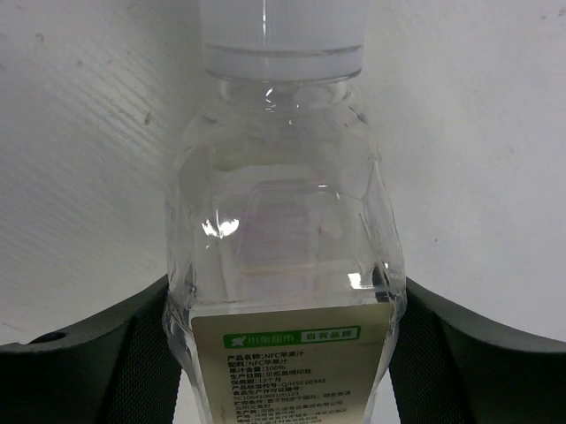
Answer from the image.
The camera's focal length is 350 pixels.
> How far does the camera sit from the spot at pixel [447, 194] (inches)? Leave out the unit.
7.3
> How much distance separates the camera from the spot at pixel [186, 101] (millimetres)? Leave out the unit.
138
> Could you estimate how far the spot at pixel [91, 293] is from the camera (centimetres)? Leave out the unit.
18.7
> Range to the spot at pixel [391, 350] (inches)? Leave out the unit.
4.2
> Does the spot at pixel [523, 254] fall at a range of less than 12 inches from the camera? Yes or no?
yes
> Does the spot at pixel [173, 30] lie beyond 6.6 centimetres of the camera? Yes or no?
yes
